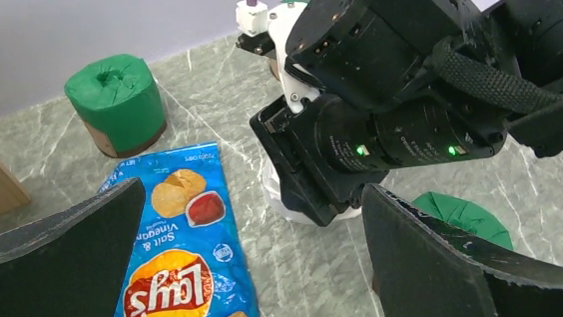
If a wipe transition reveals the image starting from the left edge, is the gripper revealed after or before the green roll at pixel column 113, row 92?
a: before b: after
b: after

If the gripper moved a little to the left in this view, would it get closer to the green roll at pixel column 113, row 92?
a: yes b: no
a: yes

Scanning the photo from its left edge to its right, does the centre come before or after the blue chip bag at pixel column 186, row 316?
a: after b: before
a: after

